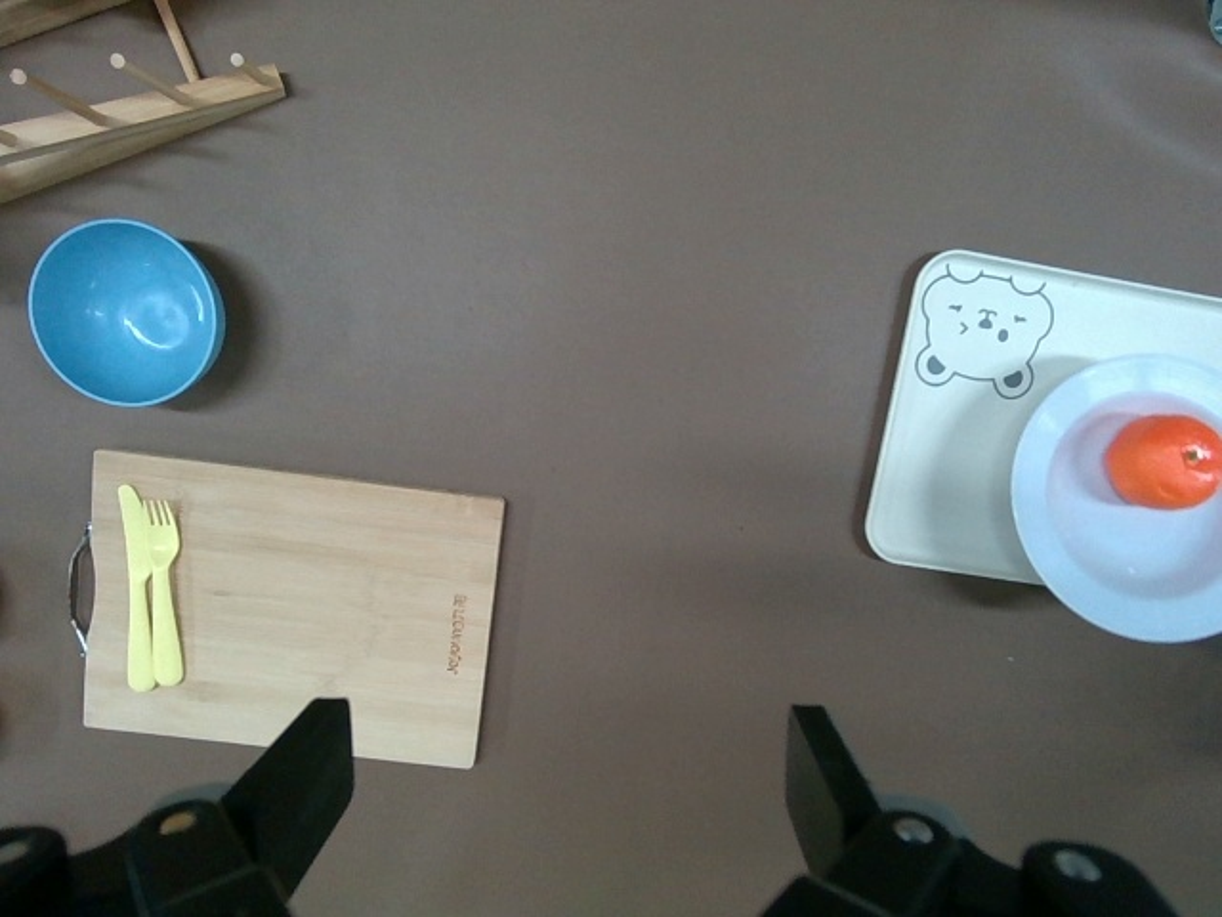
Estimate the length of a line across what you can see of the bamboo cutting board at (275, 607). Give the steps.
Actual size ~ 32.5 cm
Edges: (97, 588), (490, 632)
Size in the image = sqrt((490 - 97)**2 + (632 - 588)**2) = 395 px
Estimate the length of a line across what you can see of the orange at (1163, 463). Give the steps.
Actual size ~ 7.3 cm
Edges: (1163, 415), (1163, 507)
Size in the image = 507 - 415 = 92 px
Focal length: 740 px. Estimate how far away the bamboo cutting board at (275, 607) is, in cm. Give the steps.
Distance = focal length * actual size / size in the image = 740 * 32.5 / 395 = 60.9 cm
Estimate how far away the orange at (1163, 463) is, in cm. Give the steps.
Distance = focal length * actual size / size in the image = 740 * 7.3 / 92 = 58.7 cm
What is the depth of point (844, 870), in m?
0.095
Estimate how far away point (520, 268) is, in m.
0.596
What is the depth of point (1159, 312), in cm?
62.6
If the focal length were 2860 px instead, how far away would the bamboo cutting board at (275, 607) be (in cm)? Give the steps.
Distance = focal length * actual size / size in the image = 2860 * 32.5 / 395 = 235.3 cm
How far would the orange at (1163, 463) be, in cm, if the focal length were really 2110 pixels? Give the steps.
Distance = focal length * actual size / size in the image = 2110 * 7.3 / 92 = 167.4 cm
